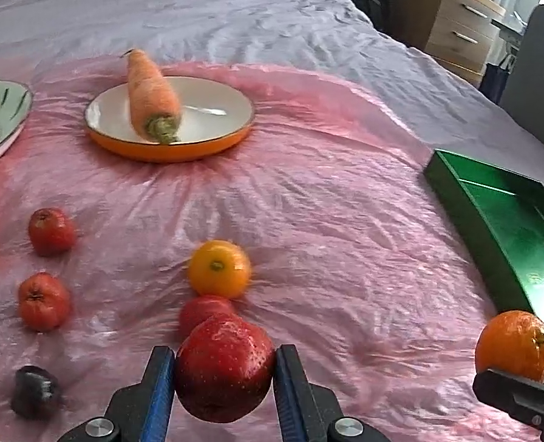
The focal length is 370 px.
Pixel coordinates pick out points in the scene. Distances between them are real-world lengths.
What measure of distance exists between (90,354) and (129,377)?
0.026 m

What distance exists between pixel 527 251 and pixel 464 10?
161.2 cm

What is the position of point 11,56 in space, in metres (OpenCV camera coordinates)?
(-0.376, -0.264, 0.421)

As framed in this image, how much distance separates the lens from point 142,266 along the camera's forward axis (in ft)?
0.723

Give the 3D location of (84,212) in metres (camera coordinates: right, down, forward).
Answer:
(-0.133, -0.008, 0.244)

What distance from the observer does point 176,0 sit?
765 millimetres

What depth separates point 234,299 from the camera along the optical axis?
0.215 metres

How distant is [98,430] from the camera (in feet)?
0.216

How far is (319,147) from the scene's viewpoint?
35.8 cm

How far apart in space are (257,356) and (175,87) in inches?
14.57

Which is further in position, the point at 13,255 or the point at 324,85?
the point at 324,85

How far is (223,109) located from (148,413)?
13.71 inches

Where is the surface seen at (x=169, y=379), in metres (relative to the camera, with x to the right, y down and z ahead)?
(-0.029, 0.046, 0.098)

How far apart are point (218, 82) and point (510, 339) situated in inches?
15.37

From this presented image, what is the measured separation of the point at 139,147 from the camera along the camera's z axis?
0.296 meters

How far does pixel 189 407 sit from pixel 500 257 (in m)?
0.287

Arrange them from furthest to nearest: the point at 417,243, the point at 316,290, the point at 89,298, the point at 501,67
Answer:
the point at 501,67 > the point at 417,243 > the point at 316,290 > the point at 89,298

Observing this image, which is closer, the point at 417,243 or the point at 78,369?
the point at 78,369

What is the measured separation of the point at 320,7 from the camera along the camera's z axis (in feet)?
3.396

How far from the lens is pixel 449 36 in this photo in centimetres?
148.8

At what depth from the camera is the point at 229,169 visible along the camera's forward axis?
0.992 feet

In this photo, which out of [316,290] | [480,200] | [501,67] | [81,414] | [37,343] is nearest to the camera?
[81,414]
